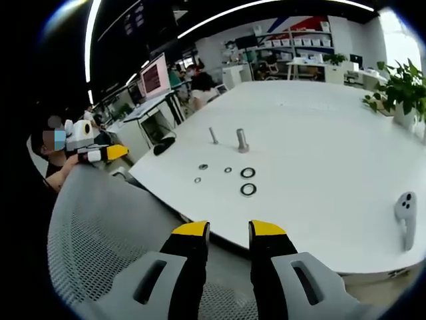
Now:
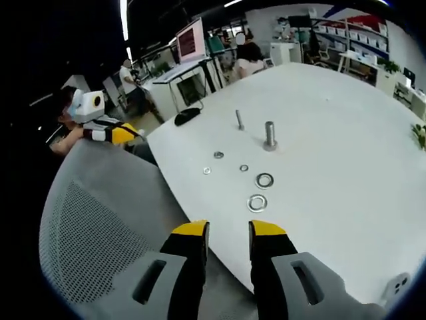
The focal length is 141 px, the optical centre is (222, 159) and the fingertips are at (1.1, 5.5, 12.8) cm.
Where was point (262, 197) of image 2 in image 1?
[250, 184]
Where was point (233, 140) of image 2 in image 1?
[212, 152]
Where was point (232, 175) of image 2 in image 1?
[220, 178]
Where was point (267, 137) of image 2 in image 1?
[240, 142]
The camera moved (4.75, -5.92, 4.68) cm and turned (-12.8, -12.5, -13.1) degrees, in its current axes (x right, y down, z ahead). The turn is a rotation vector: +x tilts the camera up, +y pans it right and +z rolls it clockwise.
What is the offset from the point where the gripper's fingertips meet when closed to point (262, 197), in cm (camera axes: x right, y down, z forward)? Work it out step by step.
In image 1: (250, 184)
Lens distortion: small
Without the rotation = (250, 184) rotated by (12.8, 12.5, 13.1) degrees = (280, 163)
Shift in y = 163 - 197 = -34 px
Pixels from centre = 163 - 159 = 4 px
Depth = (focal length * move down - pixels from centre * move ahead) / shift = (141 * (-5.92) - 4 * 4.68) / (-34) = (-834.72 - 18.72) / (-34) = -853.44 / (-34) = 25.1 cm
Right of the camera ~ 7.5 cm
Down from the camera ~ 7.0 cm
Offset = (right, down, depth) - fingertips = (7.5, 7.0, 25.1) - (1.1, 5.5, 12.8) = (6.4, 1.5, 12.3) cm
Between the fingers? no
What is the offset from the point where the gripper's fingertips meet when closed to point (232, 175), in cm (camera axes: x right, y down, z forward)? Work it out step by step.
In image 1: (220, 178)
Lens distortion: small
Without the rotation = (220, 178) rotated by (12.8, 12.5, 13.1) degrees = (250, 149)
Shift in y = 149 - 175 = -26 px
Pixels from centre = 149 - 159 = -10 px
Depth = (focal length * move down - pixels from centre * move ahead) / shift = (141 * (-5.92) - (-10) * 4.68) / (-26) = (-834.72 - (-46.8)) / (-26) = -787.92 / (-26) = 30.3 cm
Right of the camera = (x - centre x) * depth / focal length = (232 - 222) * 30.3 / 141 = 2.1 cm
Down from the camera = (y - centre y) * depth / focal length = (175 - 159) * 30.3 / 141 = 3.4 cm
Offset = (right, down, depth) - fingertips = (2.1, 3.4, 30.3) - (1.1, 5.5, 12.8) = (1.0, -2.1, 17.5) cm
Between the fingers? no
